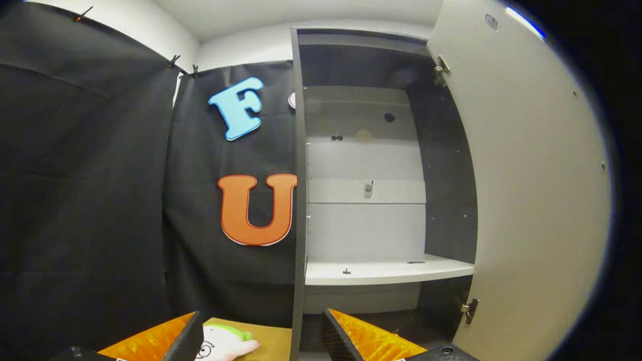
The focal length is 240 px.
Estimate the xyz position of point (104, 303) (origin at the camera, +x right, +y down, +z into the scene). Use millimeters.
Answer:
(-732, 475, 448)

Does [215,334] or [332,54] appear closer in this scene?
[215,334]

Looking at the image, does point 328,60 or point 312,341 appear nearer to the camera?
point 312,341

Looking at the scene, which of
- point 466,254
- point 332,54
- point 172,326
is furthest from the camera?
point 332,54

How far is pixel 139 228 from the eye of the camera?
66.7 cm

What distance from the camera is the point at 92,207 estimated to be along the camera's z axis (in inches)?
19.82

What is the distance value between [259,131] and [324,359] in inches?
34.88

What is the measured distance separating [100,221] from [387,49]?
103.2 centimetres

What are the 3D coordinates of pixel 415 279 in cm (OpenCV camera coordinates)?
(16.9, 17.9, 34.5)

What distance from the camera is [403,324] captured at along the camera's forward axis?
0.477 m

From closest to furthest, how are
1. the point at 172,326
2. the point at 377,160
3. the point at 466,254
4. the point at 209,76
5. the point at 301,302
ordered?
the point at 172,326 < the point at 301,302 < the point at 466,254 < the point at 377,160 < the point at 209,76

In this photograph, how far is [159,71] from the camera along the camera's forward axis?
79.7cm

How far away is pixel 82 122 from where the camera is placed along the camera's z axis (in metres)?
0.465

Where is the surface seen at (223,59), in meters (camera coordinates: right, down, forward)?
(-0.654, -1.073, 1.475)

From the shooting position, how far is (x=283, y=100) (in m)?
0.956

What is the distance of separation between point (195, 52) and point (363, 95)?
1.633 metres

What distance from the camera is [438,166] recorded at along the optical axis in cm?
55.9

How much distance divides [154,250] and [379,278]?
32.84 inches

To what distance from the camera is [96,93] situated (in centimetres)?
50.3

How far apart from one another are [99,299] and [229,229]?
0.596 meters

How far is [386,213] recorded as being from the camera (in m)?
0.629

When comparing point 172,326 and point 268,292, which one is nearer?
point 172,326

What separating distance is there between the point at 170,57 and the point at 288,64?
1.974ft
